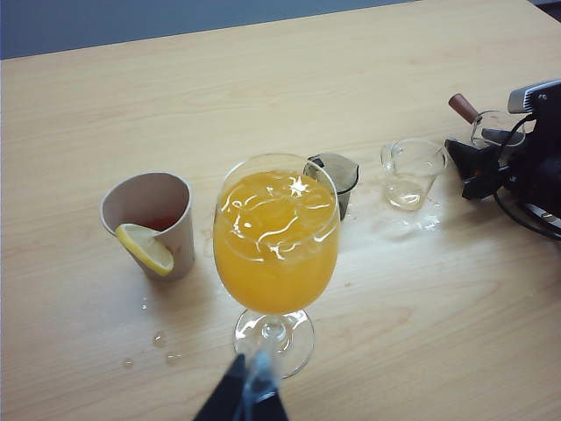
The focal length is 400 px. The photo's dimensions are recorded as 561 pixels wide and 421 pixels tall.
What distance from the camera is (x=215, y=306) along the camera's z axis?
0.384 meters

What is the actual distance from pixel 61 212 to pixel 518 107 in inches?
19.94

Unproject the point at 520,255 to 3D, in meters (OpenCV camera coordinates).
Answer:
(0.248, 0.047, 0.428)

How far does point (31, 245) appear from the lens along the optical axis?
16.58 inches

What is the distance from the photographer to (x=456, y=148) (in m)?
0.492

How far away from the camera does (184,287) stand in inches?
15.59

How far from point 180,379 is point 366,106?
1.419 ft

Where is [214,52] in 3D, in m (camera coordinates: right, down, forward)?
(-0.121, -0.262, 0.658)

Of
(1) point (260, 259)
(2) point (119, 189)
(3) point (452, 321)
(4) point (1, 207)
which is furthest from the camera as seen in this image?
(4) point (1, 207)

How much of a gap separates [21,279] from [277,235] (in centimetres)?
32.4

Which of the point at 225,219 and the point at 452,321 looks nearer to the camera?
the point at 225,219

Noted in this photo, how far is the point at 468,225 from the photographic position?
1.481 feet

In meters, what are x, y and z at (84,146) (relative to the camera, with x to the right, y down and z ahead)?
(-0.261, -0.084, 0.514)

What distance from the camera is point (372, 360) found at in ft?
1.167

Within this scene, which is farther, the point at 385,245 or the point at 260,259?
the point at 385,245

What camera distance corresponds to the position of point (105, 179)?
18.90 inches

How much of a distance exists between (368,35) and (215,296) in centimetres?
54.5

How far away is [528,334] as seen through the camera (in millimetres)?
374

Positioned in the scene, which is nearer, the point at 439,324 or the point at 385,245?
the point at 439,324

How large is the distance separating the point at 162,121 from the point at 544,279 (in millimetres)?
496

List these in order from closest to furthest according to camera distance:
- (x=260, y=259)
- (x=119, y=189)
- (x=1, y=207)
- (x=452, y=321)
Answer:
1. (x=260, y=259)
2. (x=119, y=189)
3. (x=452, y=321)
4. (x=1, y=207)

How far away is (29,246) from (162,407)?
22.8 cm

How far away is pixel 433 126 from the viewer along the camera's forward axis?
0.555 m
